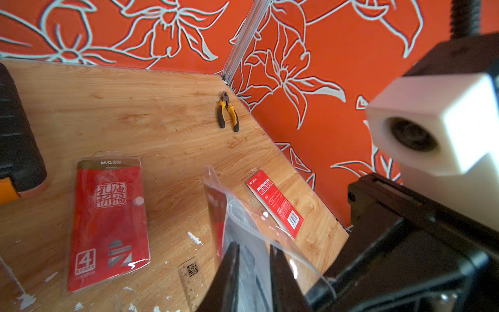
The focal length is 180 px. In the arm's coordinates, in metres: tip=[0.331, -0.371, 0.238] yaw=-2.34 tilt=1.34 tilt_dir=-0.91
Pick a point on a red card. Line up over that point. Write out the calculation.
Red card: at (264, 189)
Going straight down, the gripper lands at: (164, 311)
Gap right in the image ~ 0.154 m
Gap up in the image ~ 0.225 m
Image right, in the arm's axes = (cos(yaw), sin(yaw)) = (cos(-2.34), sin(-2.34)) = (-0.696, -0.718)
Image up, in the arm's axes = (-sin(yaw), cos(yaw)) = (0.718, -0.696)
Move = gap right * image right + gap up * image up = 0.154 * (-0.696, -0.718) + 0.225 * (0.718, -0.696) = (0.054, -0.267) m
Target = tip + move = (0.331, -0.371) + (0.054, -0.267) = (0.385, -0.638) m
Length of the move = sqrt(0.054**2 + (-0.267)**2) = 0.272 m
Lined up already (within 0.02 m)? 0.272 >= 0.02, so no
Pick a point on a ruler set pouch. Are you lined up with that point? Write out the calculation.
Ruler set pouch: at (110, 242)
Going straight down, the gripper lands at: (164, 311)
Gap right in the image ~ -0.091 m
Gap up in the image ~ 0.057 m
Image right, in the arm's axes = (cos(yaw), sin(yaw)) = (cos(-2.34), sin(-2.34)) = (-0.696, -0.718)
Image up, in the arm's axes = (-sin(yaw), cos(yaw)) = (0.718, -0.696)
Move = gap right * image right + gap up * image up = -0.091 * (-0.696, -0.718) + 0.057 * (0.718, -0.696) = (0.104, 0.026) m
Target = tip + move = (0.331, -0.371) + (0.104, 0.026) = (0.435, -0.345) m
Length of the move = sqrt(0.104**2 + 0.026**2) = 0.107 m
Lined up (within 0.02 m)? 0.107 >= 0.02, so no
